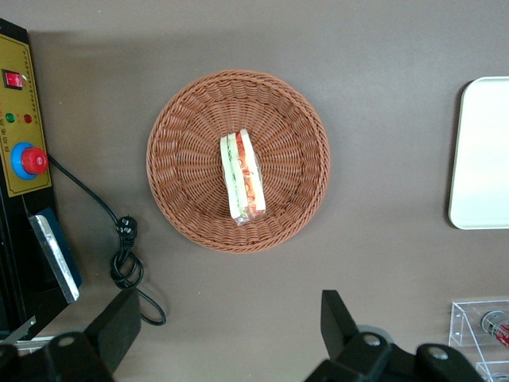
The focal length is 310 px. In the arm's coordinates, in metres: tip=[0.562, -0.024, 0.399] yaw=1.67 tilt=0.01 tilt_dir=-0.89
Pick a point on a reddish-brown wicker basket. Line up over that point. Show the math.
Reddish-brown wicker basket: pixel (179, 183)
Going straight down, the gripper lands at: (249, 198)
Error right in the image ~ -0.126 m
Error up in the image ~ 0.008 m
Image right, in the arm's axes = (cos(yaw), sin(yaw)) = (cos(1.67), sin(1.67)) = (-0.099, 0.995)
Image up, in the arm's axes = (-sin(yaw), cos(yaw)) = (-0.995, -0.099)
Move = error right * image right + error up * image up = -0.126 * (-0.099, 0.995) + 0.008 * (-0.995, -0.099) = (0.005, -0.126) m
Goal = tip + move = (0.562, -0.024) + (0.005, -0.126) = (0.567, -0.150) m
Distance to move = sqrt(0.005**2 + (-0.126)**2) = 0.126 m
Lined up to begin with (within 0.02 m)? 0.126 >= 0.02, so no
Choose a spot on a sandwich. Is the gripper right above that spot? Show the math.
Sandwich: pixel (242, 177)
Going straight down, the gripper lands at: (249, 198)
Error right in the image ~ -0.009 m
Error up in the image ~ 0.027 m
Image right, in the arm's axes = (cos(yaw), sin(yaw)) = (cos(1.67), sin(1.67)) = (-0.099, 0.995)
Image up, in the arm's axes = (-sin(yaw), cos(yaw)) = (-0.995, -0.099)
Move = error right * image right + error up * image up = -0.009 * (-0.099, 0.995) + 0.027 * (-0.995, -0.099) = (-0.026, -0.012) m
Goal = tip + move = (0.562, -0.024) + (-0.026, -0.012) = (0.536, -0.036) m
Distance to move = sqrt((-0.026)**2 + (-0.012)**2) = 0.029 m
Lined up (within 0.02 m)? 0.029 >= 0.02, so no
